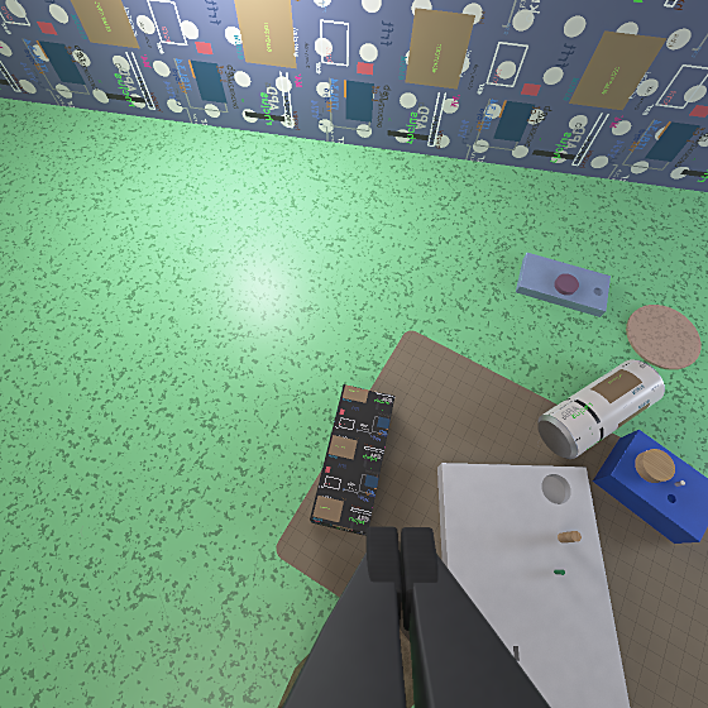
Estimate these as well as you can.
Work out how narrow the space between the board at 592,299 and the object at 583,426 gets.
2.9 in.
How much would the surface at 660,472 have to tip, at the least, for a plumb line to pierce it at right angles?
1 deg.
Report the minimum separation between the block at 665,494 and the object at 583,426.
0.4 in.
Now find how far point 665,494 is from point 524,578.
6.5 in.
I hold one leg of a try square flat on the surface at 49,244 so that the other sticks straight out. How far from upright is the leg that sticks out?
0 deg.
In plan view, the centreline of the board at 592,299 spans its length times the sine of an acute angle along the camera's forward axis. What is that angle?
19 deg.
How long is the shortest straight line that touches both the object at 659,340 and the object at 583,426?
1.6 in.
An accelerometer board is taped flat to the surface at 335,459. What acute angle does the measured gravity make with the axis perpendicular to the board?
0 deg.
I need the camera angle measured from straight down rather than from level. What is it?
25 deg.
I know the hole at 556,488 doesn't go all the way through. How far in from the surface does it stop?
0.5 in.
